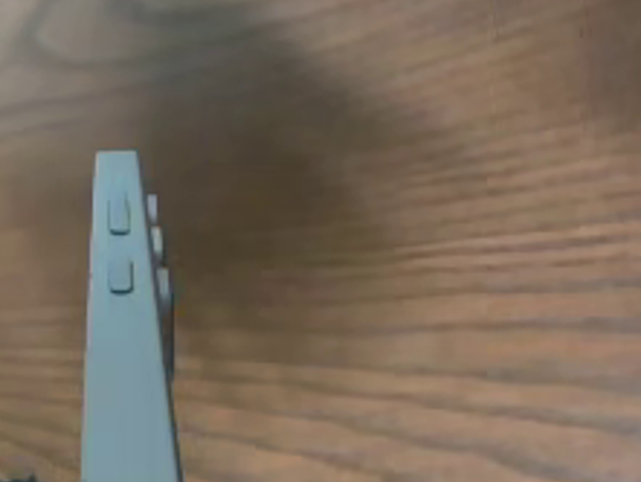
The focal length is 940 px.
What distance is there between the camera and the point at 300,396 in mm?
373

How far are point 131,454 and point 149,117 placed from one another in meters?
0.38

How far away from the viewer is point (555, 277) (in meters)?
0.32

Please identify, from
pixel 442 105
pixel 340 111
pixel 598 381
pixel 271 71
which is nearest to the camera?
pixel 598 381

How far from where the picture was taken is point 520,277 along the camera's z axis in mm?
327

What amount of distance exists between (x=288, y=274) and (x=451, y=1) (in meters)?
0.12

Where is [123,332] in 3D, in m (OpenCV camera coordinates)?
(-0.023, 0.011, 0.109)

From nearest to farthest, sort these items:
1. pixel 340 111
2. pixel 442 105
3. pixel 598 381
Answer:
pixel 598 381
pixel 442 105
pixel 340 111

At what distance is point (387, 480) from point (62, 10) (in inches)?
12.49

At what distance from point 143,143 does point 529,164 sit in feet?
0.64

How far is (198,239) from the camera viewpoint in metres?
0.42

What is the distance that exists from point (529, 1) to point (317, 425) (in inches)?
6.58

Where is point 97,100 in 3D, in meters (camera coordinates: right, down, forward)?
(-0.116, -0.073, 0.479)

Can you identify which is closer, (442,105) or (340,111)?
(442,105)

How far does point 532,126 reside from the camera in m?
0.33

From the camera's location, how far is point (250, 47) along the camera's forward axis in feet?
1.37

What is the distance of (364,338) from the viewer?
14.14 inches

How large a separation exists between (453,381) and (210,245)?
5.14 inches

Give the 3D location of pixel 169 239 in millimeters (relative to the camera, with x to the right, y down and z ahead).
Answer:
(-70, -1, 432)

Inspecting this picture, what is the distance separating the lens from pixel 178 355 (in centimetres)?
41.6

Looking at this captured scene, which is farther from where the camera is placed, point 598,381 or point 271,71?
point 271,71

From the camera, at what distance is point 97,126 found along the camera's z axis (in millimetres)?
476

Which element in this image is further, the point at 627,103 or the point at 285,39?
the point at 285,39
